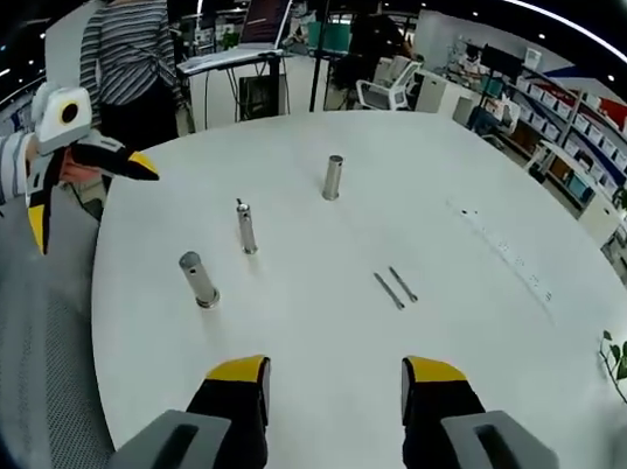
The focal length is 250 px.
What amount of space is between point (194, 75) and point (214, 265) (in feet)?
1.645

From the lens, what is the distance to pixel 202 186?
371 millimetres

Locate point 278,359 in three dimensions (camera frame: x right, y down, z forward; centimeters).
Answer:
(-3.3, 11.3, 20.2)

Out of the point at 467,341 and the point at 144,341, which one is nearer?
the point at 144,341

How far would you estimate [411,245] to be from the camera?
31.6 centimetres

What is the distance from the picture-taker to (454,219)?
0.367 metres

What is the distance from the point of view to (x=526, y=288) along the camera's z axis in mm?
276

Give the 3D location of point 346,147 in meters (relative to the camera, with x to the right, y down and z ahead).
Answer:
(0.068, -0.185, 0.499)

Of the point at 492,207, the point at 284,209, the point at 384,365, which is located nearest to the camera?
the point at 384,365

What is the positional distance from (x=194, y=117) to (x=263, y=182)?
75.25 inches

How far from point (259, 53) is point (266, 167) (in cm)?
36.6

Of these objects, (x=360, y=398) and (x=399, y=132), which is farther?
(x=399, y=132)

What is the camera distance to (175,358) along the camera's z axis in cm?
18.8

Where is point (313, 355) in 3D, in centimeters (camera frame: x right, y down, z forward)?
(-0.1, 11.1, 20.8)

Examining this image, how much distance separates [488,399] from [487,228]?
0.983 feet

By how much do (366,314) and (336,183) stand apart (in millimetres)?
190

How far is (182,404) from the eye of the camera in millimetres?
159

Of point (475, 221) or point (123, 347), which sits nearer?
point (123, 347)

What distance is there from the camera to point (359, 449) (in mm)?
146

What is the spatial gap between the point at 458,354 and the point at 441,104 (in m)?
3.416

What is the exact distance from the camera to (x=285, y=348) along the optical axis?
0.211 meters

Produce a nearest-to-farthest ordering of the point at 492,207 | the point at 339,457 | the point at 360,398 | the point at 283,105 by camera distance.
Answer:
the point at 339,457 → the point at 360,398 → the point at 492,207 → the point at 283,105

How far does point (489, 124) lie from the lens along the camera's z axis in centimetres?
281.0
